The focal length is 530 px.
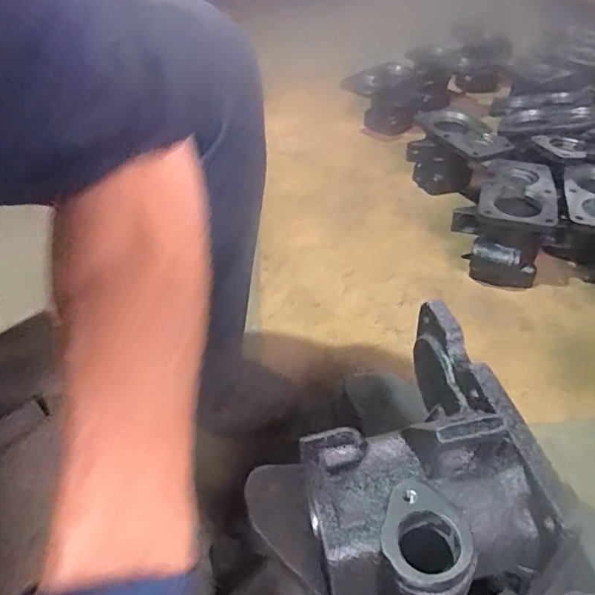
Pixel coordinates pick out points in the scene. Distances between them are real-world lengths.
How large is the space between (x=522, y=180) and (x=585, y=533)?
61.7 centimetres

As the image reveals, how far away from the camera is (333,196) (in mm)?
1063

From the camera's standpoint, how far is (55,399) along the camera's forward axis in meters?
0.69

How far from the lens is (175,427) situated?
234 mm

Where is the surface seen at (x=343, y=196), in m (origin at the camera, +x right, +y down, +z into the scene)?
(0.095, -0.207, 1.075)

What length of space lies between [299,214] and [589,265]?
1.631 feet

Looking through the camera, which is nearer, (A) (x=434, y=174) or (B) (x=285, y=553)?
(B) (x=285, y=553)

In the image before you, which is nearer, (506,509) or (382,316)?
(506,509)

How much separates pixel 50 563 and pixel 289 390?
492 millimetres

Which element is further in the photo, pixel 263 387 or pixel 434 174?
pixel 434 174

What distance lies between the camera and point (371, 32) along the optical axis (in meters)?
1.35

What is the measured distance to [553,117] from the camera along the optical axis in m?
0.97

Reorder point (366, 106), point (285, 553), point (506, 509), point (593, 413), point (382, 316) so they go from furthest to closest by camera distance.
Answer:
1. point (366, 106)
2. point (382, 316)
3. point (593, 413)
4. point (285, 553)
5. point (506, 509)

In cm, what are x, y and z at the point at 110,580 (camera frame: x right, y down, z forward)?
(-7.0, 10.7, 20.3)

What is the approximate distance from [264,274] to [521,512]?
0.63 metres

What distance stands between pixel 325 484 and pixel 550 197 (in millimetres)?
669

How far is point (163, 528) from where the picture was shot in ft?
0.71

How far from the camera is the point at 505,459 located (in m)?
0.30

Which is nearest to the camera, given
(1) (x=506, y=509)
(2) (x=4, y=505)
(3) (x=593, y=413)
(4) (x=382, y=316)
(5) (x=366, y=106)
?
(1) (x=506, y=509)

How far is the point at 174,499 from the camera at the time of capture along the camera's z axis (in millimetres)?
222

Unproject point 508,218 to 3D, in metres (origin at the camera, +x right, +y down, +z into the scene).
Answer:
(0.306, -0.114, 0.754)

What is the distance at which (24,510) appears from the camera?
0.57 meters

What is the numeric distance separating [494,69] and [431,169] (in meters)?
0.42
